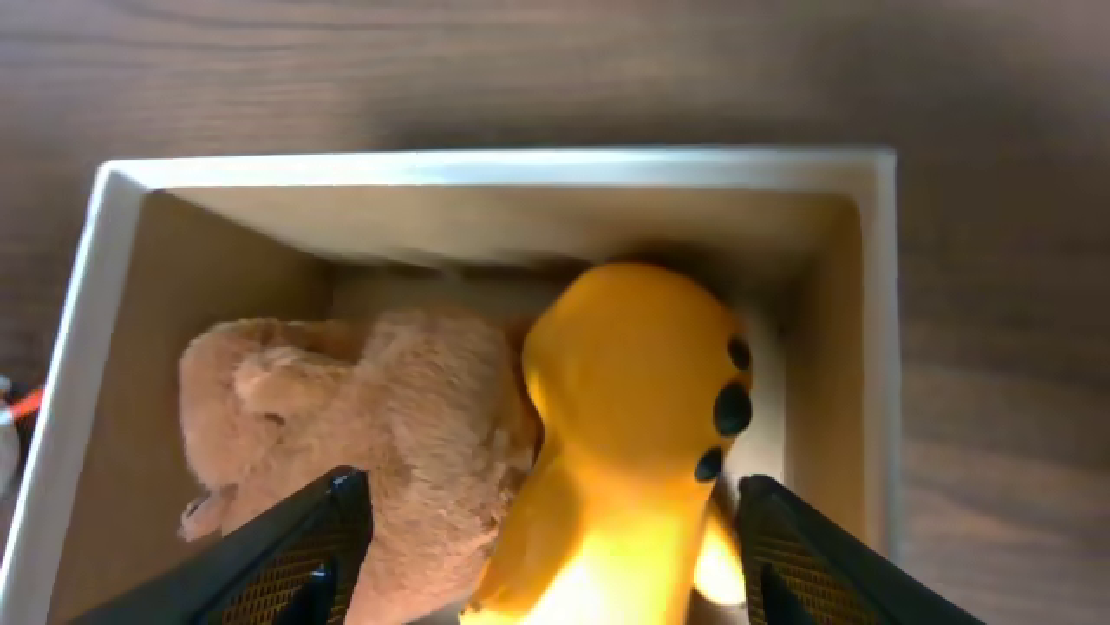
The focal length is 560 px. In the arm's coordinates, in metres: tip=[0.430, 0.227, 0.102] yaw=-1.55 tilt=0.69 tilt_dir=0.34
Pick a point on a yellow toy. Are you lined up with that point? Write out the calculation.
Yellow toy: pixel (614, 539)
Where the gripper would land if lowered vertically: (587, 497)
Gap right in the picture ≈ 0.006 m
Gap up in the picture ≈ -0.009 m
Picture right, in the arm's axes = (cos(yaw), sin(yaw)) = (cos(-1.55), sin(-1.55)) = (0.021, -1.000)
Picture up, in the arm's axes = (-sin(yaw), cos(yaw)) = (1.000, 0.021)
Move = gap right * picture right + gap up * picture up = 0.006 * (0.021, -1.000) + (-0.009) * (1.000, 0.021) = (-0.009, -0.006) m
Target = tip + move = (0.430, 0.227) + (-0.009, -0.006) = (0.421, 0.221) m
Length of the move = sqrt((-0.009)^2 + (-0.006)^2) = 0.011 m
Lined up (within 0.02 m)? 0.011 < 0.02, so yes
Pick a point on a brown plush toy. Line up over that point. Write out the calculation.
Brown plush toy: pixel (391, 400)
Where the gripper would land if lowered vertically: (587, 497)
Gap right in the picture ≈ -0.047 m
Gap up in the picture ≈ 0.022 m
Picture right, in the arm's axes = (cos(yaw), sin(yaw)) = (cos(-1.55), sin(-1.55)) = (0.021, -1.000)
Picture up, in the arm's axes = (-sin(yaw), cos(yaw)) = (1.000, 0.021)
Move = gap right * picture right + gap up * picture up = -0.047 * (0.021, -1.000) + 0.022 * (1.000, 0.021) = (0.021, 0.047) m
Target = tip + move = (0.430, 0.227) + (0.021, 0.047) = (0.451, 0.274) m
Length of the move = sqrt(0.021^2 + 0.047^2) = 0.051 m
Lined up already (within 0.02 m)? 0.051 >= 0.02, so no
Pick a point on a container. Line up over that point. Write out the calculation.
Container: pixel (330, 235)
Where the gripper would land if lowered vertically: (587, 497)
Gap right in the picture ≈ -0.089 m
Gap up in the picture ≈ 0.078 m
Picture right, in the arm's axes = (cos(yaw), sin(yaw)) = (cos(-1.55), sin(-1.55)) = (0.021, -1.000)
Picture up, in the arm's axes = (-sin(yaw), cos(yaw)) = (1.000, 0.021)
Move = gap right * picture right + gap up * picture up = -0.089 * (0.021, -1.000) + 0.078 * (1.000, 0.021) = (0.076, 0.091) m
Target = tip + move = (0.430, 0.227) + (0.076, 0.091) = (0.506, 0.318) m
Length of the move = sqrt(0.076^2 + 0.091^2) = 0.119 m
Lined up already (within 0.02 m)? 0.119 >= 0.02, so no
